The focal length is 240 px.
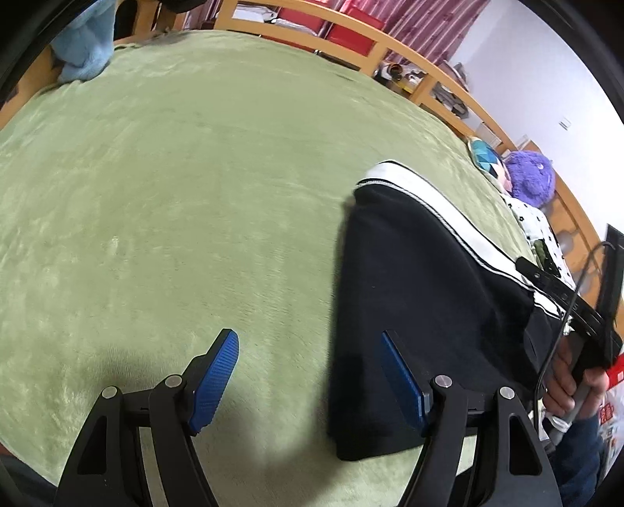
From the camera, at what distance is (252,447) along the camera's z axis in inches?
4.06

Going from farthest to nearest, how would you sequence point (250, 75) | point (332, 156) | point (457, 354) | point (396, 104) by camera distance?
1. point (396, 104)
2. point (250, 75)
3. point (332, 156)
4. point (457, 354)

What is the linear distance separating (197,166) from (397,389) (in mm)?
231

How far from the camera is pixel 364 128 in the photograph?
400 millimetres

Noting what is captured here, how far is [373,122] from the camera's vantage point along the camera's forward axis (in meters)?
0.444

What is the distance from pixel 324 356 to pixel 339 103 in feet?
1.665

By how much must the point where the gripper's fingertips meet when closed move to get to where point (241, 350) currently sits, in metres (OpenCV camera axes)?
(-0.039, 0.012, 0.000)

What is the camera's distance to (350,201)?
0.251m

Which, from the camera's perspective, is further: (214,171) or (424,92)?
(424,92)

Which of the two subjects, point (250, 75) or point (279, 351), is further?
point (250, 75)

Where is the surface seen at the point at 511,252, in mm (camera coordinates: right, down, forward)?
(534, -48, 460)

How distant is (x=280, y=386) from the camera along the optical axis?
0.418 feet

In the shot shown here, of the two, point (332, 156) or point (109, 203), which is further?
point (332, 156)

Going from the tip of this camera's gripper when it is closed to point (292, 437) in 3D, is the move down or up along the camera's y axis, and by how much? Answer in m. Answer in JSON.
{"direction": "down", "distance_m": 0.062}

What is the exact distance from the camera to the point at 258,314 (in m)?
0.148

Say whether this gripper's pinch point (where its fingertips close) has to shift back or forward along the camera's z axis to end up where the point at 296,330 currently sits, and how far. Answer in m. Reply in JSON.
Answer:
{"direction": "forward", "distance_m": 0.022}

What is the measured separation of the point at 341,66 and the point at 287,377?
1.031 m

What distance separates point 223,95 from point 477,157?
42.35 inches

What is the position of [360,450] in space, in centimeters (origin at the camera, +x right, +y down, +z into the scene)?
(3.2, 11.0, 11.4)

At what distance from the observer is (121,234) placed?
0.132m

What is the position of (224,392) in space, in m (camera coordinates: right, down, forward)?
(-0.047, 0.067, 0.114)

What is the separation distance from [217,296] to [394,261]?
13.8cm

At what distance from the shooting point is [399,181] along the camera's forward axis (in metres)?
0.211

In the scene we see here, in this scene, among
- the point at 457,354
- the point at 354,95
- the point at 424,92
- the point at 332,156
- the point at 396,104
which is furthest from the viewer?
the point at 424,92

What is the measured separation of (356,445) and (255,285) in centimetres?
12.4

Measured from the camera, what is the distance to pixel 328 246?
20.3 centimetres

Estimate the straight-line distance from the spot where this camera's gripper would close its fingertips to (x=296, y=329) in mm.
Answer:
23
